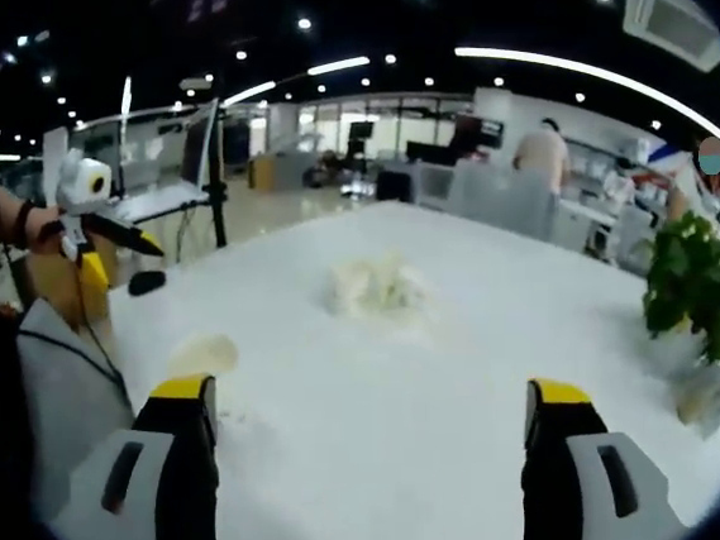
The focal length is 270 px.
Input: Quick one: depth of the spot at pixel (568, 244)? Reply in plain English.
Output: I'd say 209.9 centimeters.
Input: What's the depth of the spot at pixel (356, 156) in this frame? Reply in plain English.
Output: I'd estimate 477.1 centimeters.
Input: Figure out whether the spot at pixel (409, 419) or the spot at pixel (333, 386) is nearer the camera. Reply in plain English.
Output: The closer one is the spot at pixel (409, 419).
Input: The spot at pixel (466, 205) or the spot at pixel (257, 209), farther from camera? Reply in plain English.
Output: The spot at pixel (257, 209).
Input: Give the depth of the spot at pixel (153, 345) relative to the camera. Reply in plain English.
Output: About 31.3 centimeters from the camera.
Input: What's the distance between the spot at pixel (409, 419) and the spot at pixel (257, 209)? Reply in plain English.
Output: My estimate is 426.1 centimeters.
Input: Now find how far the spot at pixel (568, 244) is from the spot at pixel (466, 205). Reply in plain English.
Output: Looks like 192.2 centimeters.
